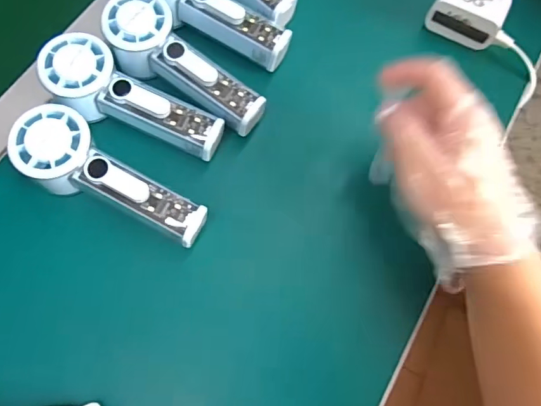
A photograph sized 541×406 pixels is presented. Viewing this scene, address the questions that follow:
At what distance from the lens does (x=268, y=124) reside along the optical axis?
0.396 meters

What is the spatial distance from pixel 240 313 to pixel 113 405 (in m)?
0.110

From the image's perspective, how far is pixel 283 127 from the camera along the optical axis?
40.0 cm

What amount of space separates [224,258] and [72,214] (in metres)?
0.128

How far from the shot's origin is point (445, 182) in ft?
0.952

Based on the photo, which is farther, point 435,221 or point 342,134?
point 342,134

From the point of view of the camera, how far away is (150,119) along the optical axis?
35.1 centimetres

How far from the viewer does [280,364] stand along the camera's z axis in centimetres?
37.1

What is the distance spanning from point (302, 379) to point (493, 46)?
0.327 meters

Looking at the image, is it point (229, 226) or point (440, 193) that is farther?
point (229, 226)

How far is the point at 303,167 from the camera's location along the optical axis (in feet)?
1.311

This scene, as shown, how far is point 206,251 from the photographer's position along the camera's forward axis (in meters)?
0.373

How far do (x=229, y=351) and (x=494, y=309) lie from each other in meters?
0.184

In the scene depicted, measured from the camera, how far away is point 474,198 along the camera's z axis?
11.45 inches

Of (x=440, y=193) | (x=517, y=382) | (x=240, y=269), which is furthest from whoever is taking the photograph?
(x=240, y=269)

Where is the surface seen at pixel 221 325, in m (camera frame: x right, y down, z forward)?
(-0.040, 0.092, 0.369)

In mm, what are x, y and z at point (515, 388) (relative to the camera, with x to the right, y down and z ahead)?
(150, 113, 323)

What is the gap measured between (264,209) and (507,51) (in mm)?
257

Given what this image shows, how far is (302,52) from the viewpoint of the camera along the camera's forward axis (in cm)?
42.6

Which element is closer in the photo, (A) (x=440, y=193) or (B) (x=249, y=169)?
(A) (x=440, y=193)

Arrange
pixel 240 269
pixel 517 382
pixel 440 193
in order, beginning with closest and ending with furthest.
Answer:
pixel 440 193 → pixel 517 382 → pixel 240 269

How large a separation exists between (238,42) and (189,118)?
0.090 metres

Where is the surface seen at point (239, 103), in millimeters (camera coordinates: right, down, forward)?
(-27, -81, 363)
